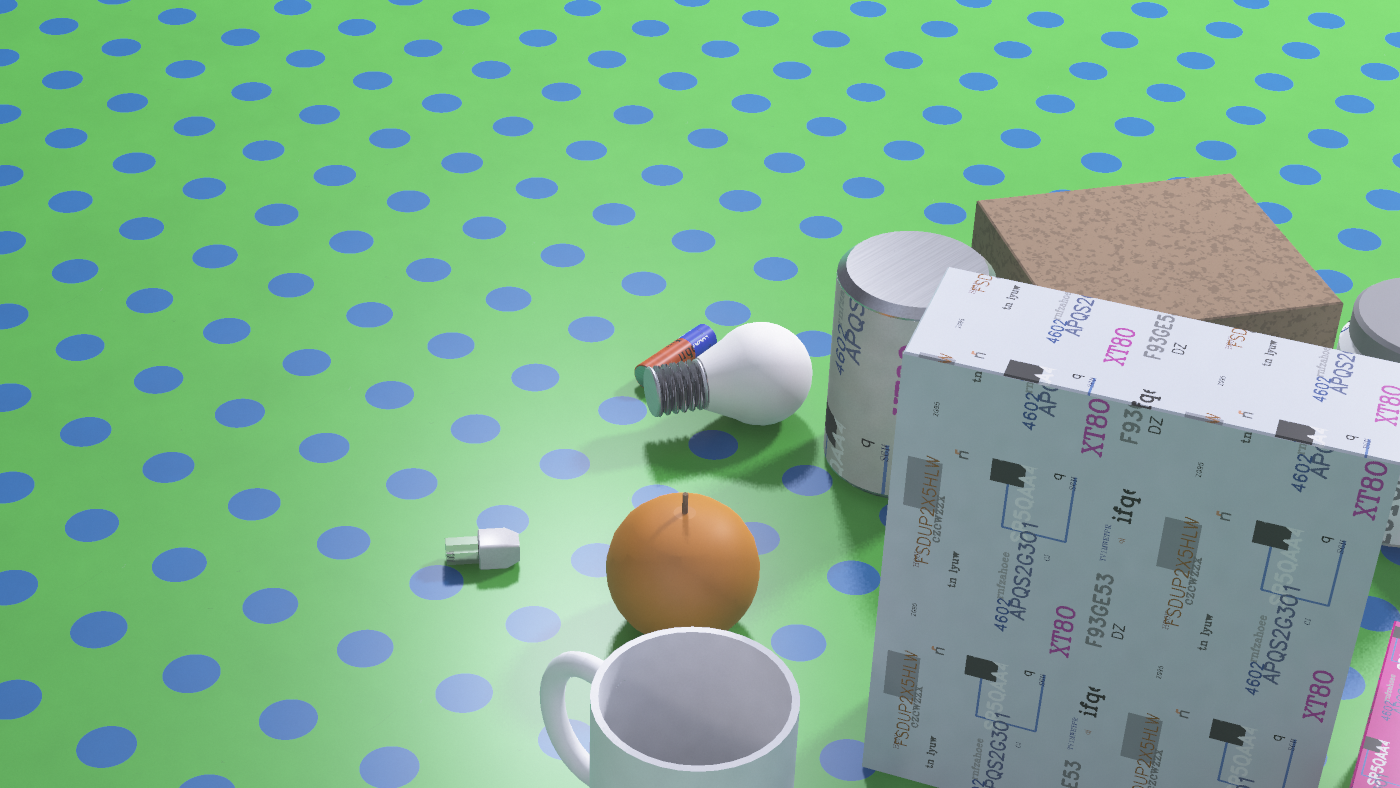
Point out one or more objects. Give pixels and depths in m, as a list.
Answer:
- plug [484, 549]: 1.039 m
- mug [679, 713]: 0.899 m

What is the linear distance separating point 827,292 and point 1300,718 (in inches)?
17.81

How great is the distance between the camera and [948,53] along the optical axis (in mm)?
1479

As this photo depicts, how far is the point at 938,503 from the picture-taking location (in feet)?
2.826

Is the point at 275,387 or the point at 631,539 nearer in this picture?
the point at 631,539

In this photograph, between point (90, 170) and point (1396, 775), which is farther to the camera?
point (90, 170)

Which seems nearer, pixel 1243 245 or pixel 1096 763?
pixel 1096 763

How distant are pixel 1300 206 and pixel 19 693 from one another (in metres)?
0.770

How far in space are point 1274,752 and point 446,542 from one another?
380mm

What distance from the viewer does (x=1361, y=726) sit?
98.0 cm

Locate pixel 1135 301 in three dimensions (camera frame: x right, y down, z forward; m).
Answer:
(0.212, -0.045, 1.121)

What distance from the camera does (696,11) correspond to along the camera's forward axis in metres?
1.517

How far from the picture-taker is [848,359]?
1065mm

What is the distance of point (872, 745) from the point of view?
3.089 feet

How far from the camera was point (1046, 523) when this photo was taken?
33.43 inches

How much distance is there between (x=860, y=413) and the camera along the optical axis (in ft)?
3.524

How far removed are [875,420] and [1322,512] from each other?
0.300 m

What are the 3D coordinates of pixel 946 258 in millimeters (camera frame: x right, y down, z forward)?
(115, -63, 1069)
